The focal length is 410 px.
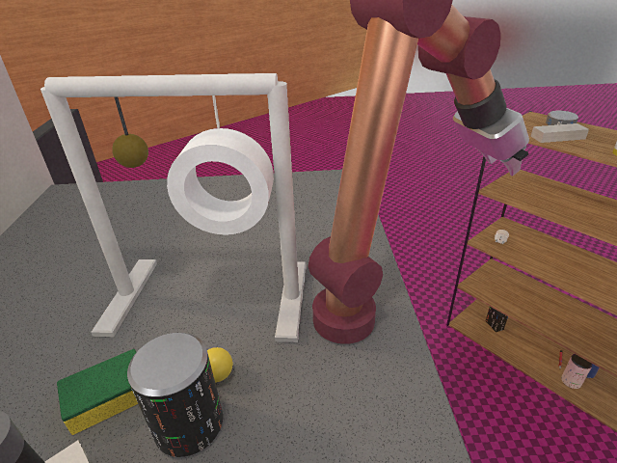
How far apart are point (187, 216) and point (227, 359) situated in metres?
0.17

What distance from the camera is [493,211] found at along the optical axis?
2.55 meters

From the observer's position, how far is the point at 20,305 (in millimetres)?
621

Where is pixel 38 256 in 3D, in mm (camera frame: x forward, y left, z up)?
(725, 475, -43)

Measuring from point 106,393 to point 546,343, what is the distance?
5.679 feet

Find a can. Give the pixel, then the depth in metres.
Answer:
(176, 393), 0.366 metres

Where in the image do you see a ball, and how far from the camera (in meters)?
(220,363), 0.478 meters

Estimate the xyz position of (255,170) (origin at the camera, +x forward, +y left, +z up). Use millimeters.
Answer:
(443, 56, 66)

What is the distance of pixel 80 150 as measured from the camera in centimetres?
49.2

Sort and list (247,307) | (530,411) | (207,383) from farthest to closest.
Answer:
(530,411), (247,307), (207,383)

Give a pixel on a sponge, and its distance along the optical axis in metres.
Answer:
[95, 393], 0.453 metres

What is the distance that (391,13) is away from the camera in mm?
360

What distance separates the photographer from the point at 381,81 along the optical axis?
0.39 m

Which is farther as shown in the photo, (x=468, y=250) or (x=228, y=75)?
(x=468, y=250)

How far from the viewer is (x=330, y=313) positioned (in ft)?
1.76

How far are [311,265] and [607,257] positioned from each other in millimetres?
2244

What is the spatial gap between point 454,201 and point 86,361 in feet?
8.18

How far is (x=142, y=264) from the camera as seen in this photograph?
26.57 inches

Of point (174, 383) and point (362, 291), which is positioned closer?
point (174, 383)

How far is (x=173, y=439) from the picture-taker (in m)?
0.40
